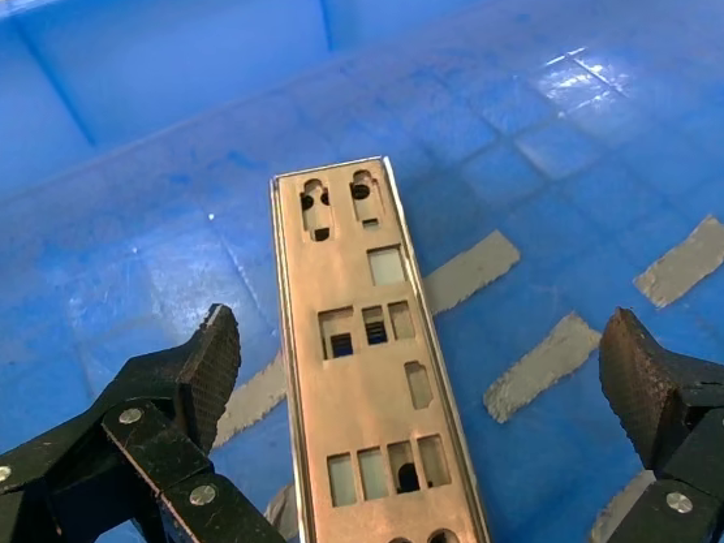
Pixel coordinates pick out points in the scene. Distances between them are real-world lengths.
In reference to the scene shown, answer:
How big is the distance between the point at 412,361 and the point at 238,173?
0.162m

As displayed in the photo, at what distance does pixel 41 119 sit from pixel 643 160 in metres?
0.310

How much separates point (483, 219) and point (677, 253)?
0.285 ft

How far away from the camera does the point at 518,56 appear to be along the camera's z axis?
1.125ft

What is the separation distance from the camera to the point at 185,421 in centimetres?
12.1

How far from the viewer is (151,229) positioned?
0.290m

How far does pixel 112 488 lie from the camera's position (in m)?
0.105

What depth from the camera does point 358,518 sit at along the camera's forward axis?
0.166 meters

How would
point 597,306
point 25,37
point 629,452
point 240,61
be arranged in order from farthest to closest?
1. point 240,61
2. point 25,37
3. point 597,306
4. point 629,452

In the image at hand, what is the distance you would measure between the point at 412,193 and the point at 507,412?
0.123m

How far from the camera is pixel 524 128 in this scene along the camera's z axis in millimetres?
304

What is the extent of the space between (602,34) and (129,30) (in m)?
0.272

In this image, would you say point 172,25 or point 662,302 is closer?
point 662,302

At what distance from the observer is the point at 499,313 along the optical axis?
23.6 cm

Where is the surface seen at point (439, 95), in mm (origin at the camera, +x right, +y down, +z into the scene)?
(45, -101, 329)

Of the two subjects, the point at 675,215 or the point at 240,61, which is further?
the point at 240,61

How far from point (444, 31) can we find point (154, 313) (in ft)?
0.817

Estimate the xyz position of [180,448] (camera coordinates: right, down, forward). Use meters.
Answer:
(-0.031, 0.031, 0.099)

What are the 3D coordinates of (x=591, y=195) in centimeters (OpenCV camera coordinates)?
(11.1, -3.6, 26.9)

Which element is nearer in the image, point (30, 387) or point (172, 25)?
point (30, 387)

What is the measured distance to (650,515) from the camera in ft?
0.259

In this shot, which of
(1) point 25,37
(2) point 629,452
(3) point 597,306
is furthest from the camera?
(1) point 25,37

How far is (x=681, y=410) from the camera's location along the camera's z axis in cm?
11.3
